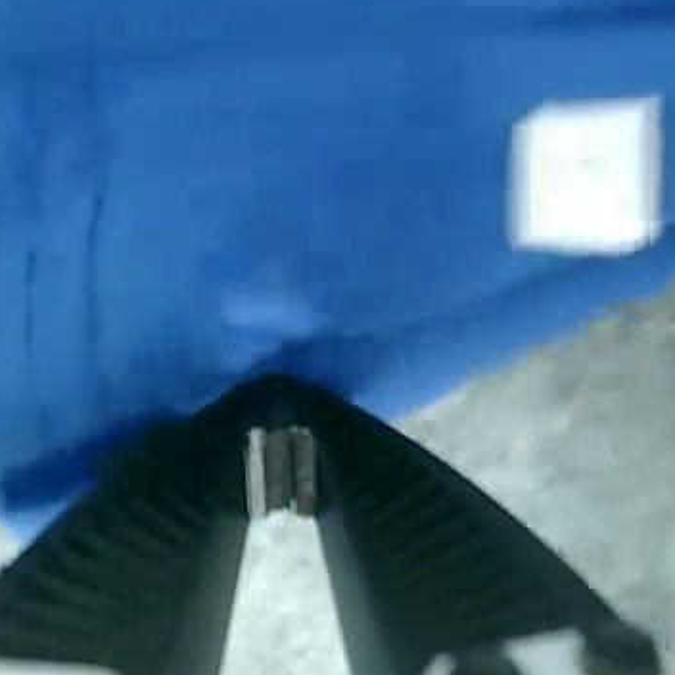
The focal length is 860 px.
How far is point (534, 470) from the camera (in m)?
0.162
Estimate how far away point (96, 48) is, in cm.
10.3
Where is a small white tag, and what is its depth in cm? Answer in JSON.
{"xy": [589, 175], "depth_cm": 12.0}
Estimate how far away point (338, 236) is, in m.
0.123
